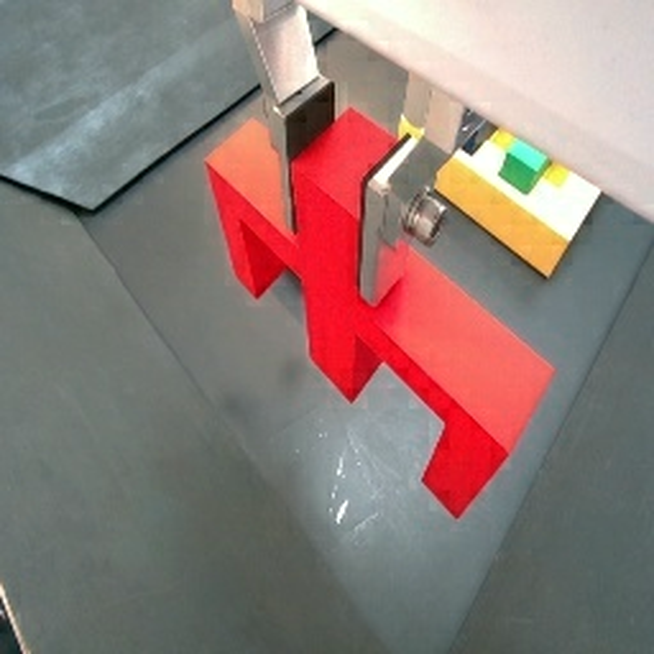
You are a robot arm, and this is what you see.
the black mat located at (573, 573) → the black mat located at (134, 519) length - 32cm
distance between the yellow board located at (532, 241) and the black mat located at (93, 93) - 57cm
